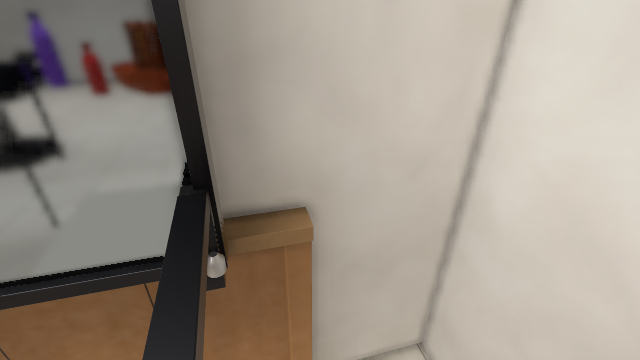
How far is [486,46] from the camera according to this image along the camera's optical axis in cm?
79.0

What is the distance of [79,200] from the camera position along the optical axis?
0.559m

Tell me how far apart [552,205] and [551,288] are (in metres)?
0.204

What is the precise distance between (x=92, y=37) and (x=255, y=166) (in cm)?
40.7

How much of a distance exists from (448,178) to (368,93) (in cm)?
40.3

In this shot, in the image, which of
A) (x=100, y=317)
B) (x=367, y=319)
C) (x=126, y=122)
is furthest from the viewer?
(x=367, y=319)

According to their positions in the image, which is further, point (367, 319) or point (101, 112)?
point (367, 319)

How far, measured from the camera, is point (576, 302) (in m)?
0.700

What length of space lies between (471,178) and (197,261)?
846 millimetres

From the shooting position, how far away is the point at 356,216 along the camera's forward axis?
95.1cm

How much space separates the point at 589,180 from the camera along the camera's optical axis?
0.642 metres

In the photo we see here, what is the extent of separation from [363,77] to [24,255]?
76.7 cm

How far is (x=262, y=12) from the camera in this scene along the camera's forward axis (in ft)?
2.049

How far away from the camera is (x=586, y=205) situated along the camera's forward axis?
654mm

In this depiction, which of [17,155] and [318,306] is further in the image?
[318,306]

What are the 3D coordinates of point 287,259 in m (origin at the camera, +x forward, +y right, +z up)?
(0.867, -0.089, -0.218)

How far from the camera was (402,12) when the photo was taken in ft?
2.283

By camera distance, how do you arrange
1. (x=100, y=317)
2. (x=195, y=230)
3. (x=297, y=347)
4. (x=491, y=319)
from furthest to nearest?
1. (x=297, y=347)
2. (x=491, y=319)
3. (x=100, y=317)
4. (x=195, y=230)

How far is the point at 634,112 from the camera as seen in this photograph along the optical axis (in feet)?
1.824

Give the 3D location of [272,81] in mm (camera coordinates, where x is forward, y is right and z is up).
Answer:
(694, -104, 216)

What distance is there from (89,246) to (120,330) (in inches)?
14.19

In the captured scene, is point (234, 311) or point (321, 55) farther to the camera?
point (234, 311)

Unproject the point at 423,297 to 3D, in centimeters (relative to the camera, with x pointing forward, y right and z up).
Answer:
(125.2, 41.0, -46.5)
